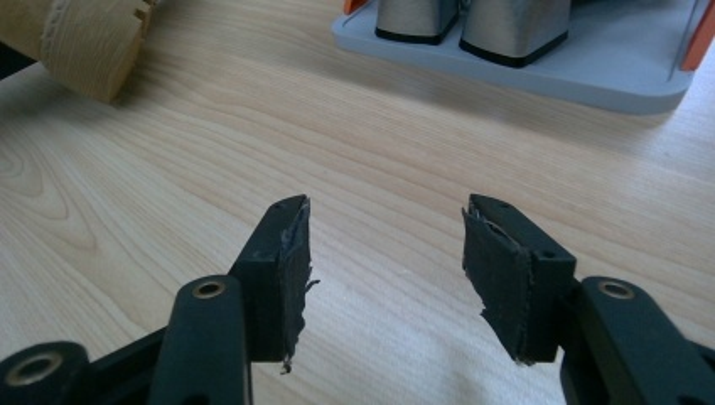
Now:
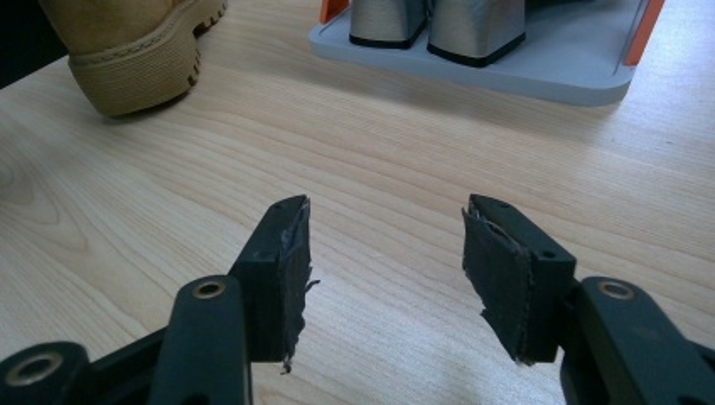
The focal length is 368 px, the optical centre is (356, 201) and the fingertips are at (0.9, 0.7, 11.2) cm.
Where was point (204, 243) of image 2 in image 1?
[215, 246]
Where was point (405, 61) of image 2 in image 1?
[435, 58]
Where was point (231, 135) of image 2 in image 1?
[249, 132]
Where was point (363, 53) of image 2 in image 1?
[389, 47]
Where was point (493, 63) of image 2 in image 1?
[531, 63]
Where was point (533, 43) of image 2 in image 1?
[576, 42]
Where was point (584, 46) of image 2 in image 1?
[634, 48]
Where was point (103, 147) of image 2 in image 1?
[115, 139]
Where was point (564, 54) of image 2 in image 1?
[611, 56]
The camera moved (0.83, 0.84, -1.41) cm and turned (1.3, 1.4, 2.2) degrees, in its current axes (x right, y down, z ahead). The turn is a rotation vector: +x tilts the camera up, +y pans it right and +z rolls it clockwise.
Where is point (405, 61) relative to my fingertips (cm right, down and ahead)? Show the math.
Same point in image 1: (435, 58)
Lens distortion: small
Without the rotation = (435, 58) rotated by (-1.3, -1.4, -2.2) degrees = (420, 65)
Shift in x = 420 - 405 = 15 px
Pixels from centre = 420 - 356 = 64 px
Depth = (focal length * move right - pixels from centre * move ahead) / shift = (368 * 0.83 - 64 * (-1.41)) / 15 = (305.44 - (-90.24)) / 15 = 395.68 / 15 = 26.4 cm
Right of the camera = (x - centre x) * depth / focal length = (405 - 356) * 26.4 / 368 = 3.5 cm
Down from the camera = (y - centre y) * depth / focal length = (61 - 201) * 26.4 / 368 = -10.0 cm
From the fingertips = (right, down, depth) - fingertips = (3.5, -10.0, 26.4) - (0.9, 0.7, 11.2) = (2.6, -10.7, 15.2) cm
Between the fingers? no
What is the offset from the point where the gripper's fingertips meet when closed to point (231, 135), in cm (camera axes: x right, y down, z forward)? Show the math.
Same point in image 1: (249, 132)
Lens distortion: small
Without the rotation = (249, 132) rotated by (-1.3, -1.4, -2.2) degrees = (237, 144)
Shift in y = 144 - 135 = 9 px, too small to triangulate
Estimated depth ≈ 25.7 cm
Right of the camera = (x - centre x) * depth / focal length = (231 - 356) * 25.7 / 368 = -8.7 cm
Down from the camera = (y - centre y) * depth / focal length = (135 - 201) * 25.7 / 368 = -4.6 cm
From the fingertips = (right, down, depth) - fingertips = (-8.7, -4.6, 25.7) - (0.9, 0.7, 11.2) = (-9.6, -5.3, 14.5) cm
Between the fingers? no
